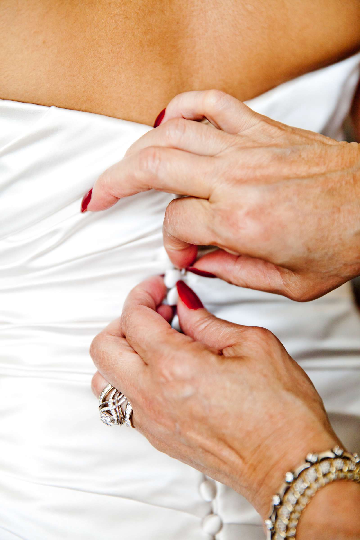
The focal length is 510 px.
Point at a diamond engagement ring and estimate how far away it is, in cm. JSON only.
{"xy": [114, 408], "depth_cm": 19.9}
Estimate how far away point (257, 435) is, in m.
0.17
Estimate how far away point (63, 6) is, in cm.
19.6
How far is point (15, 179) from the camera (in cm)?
21.7
